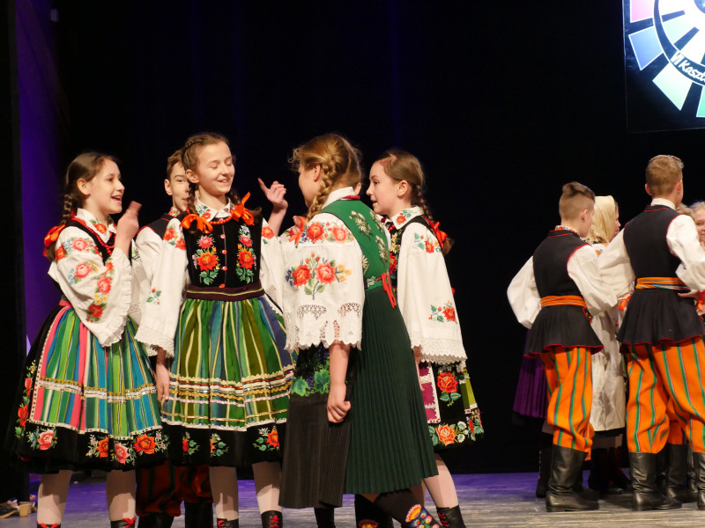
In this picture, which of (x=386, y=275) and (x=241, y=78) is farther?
(x=241, y=78)

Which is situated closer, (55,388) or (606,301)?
(55,388)

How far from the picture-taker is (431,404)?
3.09 metres

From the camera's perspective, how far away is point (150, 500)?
335cm

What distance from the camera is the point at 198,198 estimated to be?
123 inches

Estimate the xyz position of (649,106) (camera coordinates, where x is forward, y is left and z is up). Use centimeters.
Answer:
(554, -176, 94)

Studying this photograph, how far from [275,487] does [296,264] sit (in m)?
0.78

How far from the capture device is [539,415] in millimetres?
4817

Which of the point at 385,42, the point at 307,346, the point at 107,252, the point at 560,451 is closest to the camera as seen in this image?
the point at 307,346

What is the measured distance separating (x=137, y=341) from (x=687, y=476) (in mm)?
2965

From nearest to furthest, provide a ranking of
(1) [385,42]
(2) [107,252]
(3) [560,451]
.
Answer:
(2) [107,252] < (3) [560,451] < (1) [385,42]

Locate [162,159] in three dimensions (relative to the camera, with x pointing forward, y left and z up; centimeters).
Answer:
(602, 120, 66)

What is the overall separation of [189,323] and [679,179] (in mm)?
2322

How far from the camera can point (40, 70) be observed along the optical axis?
6036 millimetres

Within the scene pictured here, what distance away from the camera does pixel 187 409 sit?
2949mm

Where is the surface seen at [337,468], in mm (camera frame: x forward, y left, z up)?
(2650, 43, -574)

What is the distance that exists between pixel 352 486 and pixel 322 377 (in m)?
0.31

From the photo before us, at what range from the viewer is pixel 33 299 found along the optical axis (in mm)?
6106

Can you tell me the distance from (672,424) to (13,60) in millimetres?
3870

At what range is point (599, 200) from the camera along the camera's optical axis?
4919 mm

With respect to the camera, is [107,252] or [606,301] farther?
[606,301]

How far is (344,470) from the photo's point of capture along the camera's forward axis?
2.65 m

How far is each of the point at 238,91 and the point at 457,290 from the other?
1.85m
